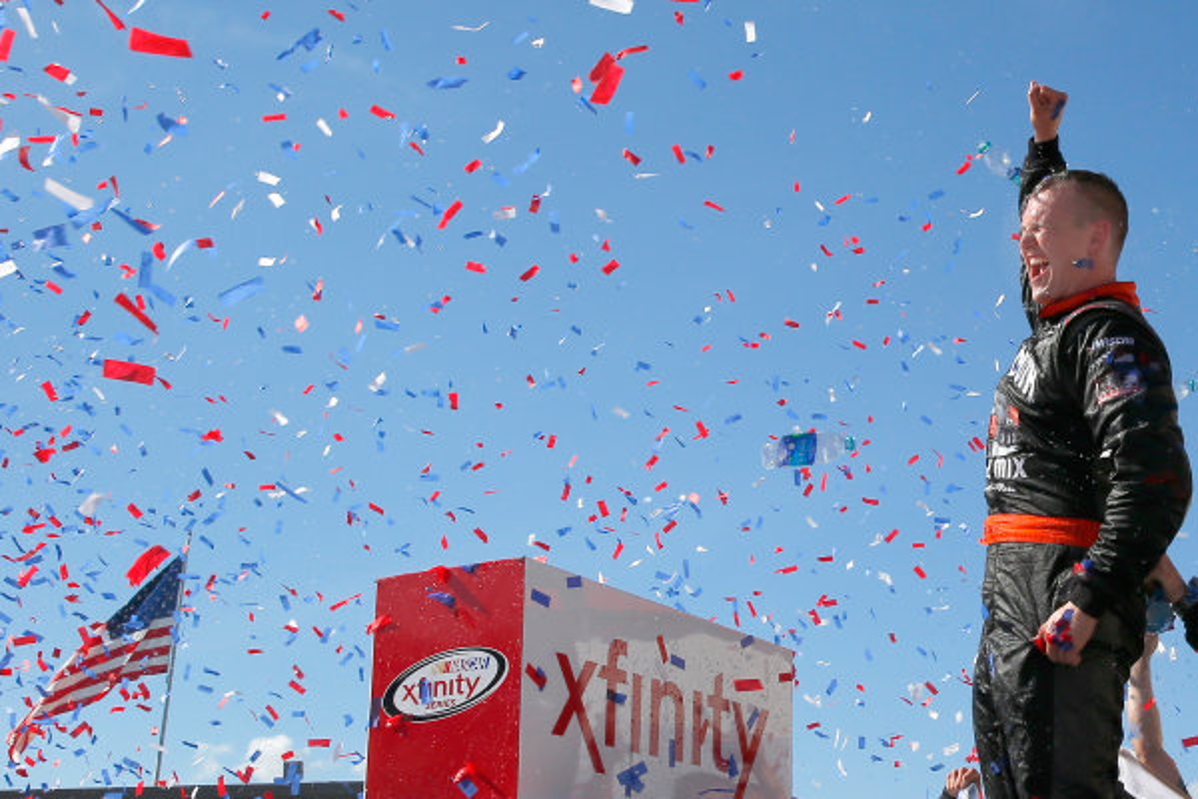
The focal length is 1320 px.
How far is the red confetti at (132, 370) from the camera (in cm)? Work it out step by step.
Endpoints: (102, 367), (156, 376)
Real size ≈ 30.6 cm
Apparent size = √((156 − 102)² + (376 − 367)²) = 55 px
Depth = focal length × real size / apparent size = 1320 × 30.6 / 55 = 734.4 cm
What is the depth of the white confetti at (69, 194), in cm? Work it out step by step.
Endpoints: (43, 183), (93, 207)
Real size ≈ 27.6 cm
Apparent size = √((93 − 43)² + (207 − 183)²) = 55 px
Depth = focal length × real size / apparent size = 1320 × 27.6 / 55 = 662.4 cm
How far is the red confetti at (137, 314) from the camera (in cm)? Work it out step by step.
Endpoints: (115, 296), (158, 331)
Real size ≈ 29.9 cm
Apparent size = √((158 − 115)² + (331 − 296)²) = 55 px
Depth = focal length × real size / apparent size = 1320 × 29.9 / 55 = 717.6 cm
